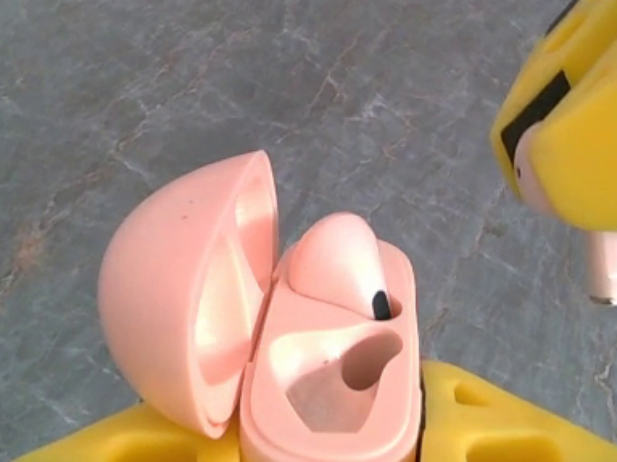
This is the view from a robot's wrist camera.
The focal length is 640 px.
For the log: distance between the open pink charging case at pixel [326, 435] and the point at [459, 57] in m?
0.405 metres.
From the camera, how far is the open pink charging case at pixel [326, 435] in m?
0.068 metres.
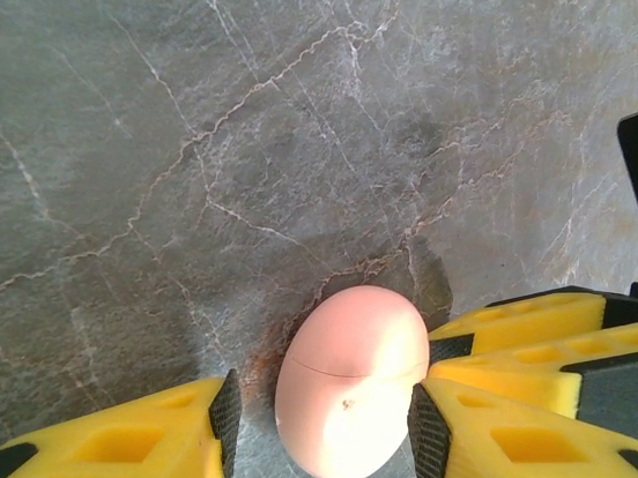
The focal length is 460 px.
For the log: distance between the point at [622, 5] and the closed pale pink charging case at pixel [350, 381] in m?
0.262 metres.
From the camera, how far is the closed pale pink charging case at pixel [350, 381] in m?
0.105 metres.
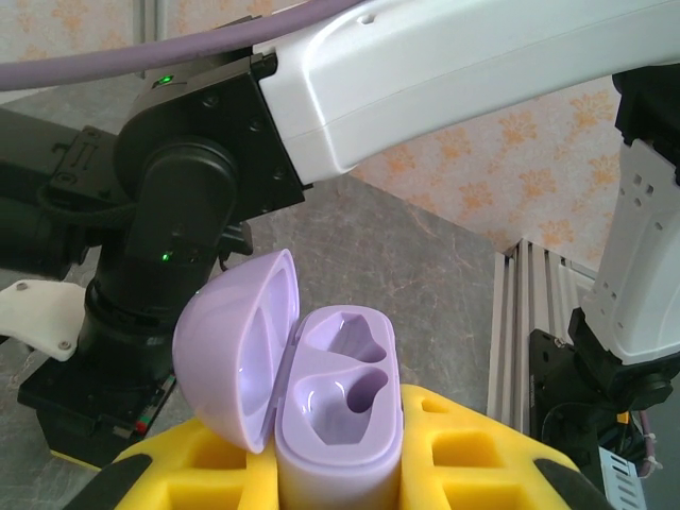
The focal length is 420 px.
For the log: distance between the point at [176, 351] and the open lavender charging case at pixel [338, 409] in m?
0.029 metres.
From the camera, how far is the point at [564, 134] in m?
0.595 metres.
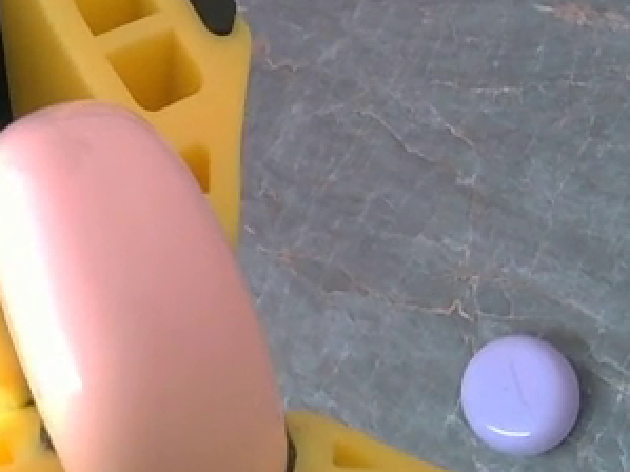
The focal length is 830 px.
For the log: distance between the closed round lavender case at pixel [521, 395] and the point at [89, 359] in m?
0.315 metres.
From the camera, how far is the closed round lavender case at pixel [521, 395] in m?
0.363 metres.
